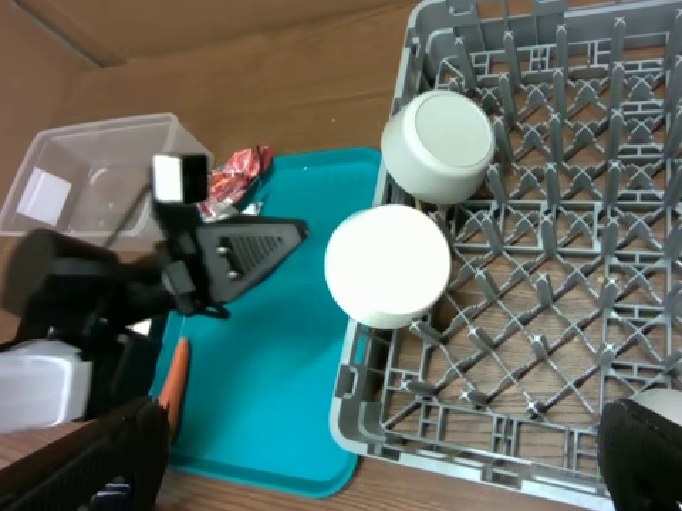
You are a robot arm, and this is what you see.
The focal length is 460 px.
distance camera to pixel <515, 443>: 40.1 cm
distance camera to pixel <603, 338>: 40.0 cm
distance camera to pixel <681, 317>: 38.1 cm
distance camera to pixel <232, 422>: 55.5 cm
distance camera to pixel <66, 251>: 37.5 cm
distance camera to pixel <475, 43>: 54.1 cm
